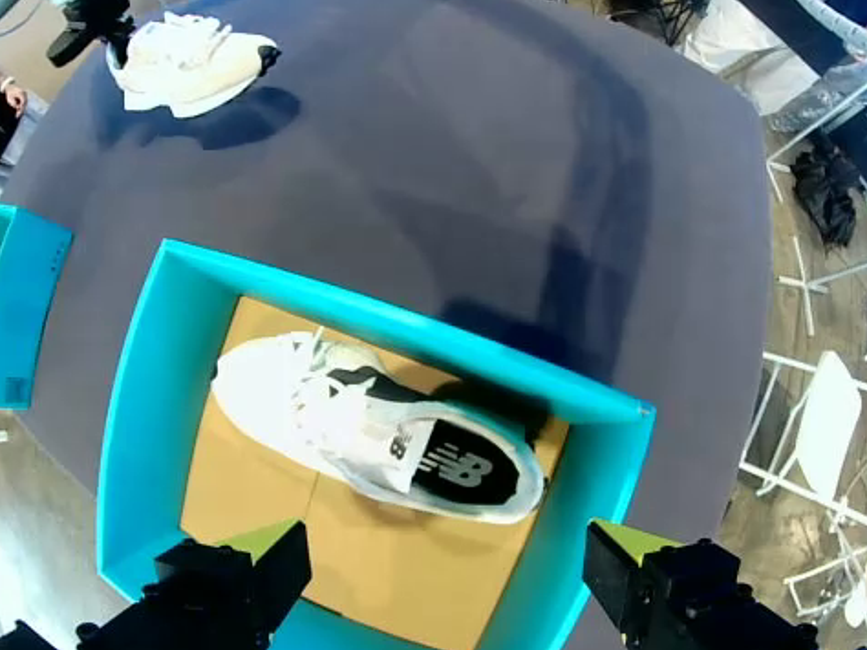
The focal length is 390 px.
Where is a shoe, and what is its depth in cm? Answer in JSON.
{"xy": [315, 398], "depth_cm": 27.1}
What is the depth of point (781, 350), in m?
1.16
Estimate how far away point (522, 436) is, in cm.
31.0
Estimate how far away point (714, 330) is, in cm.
36.9
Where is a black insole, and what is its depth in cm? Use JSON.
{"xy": [465, 469], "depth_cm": 30.4}
